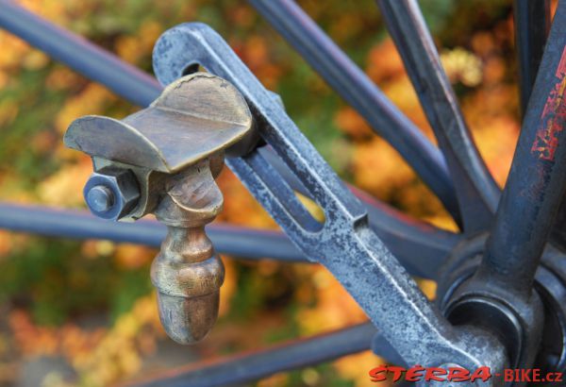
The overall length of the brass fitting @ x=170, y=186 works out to 11.2 cm.
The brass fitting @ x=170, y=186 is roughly 7.9 cm across.
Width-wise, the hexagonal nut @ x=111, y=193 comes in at 2.3 cm.
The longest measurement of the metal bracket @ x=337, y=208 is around 22.6 cm.
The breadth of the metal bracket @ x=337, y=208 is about 3.6 cm.
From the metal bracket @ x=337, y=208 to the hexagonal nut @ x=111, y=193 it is 11.5 cm.
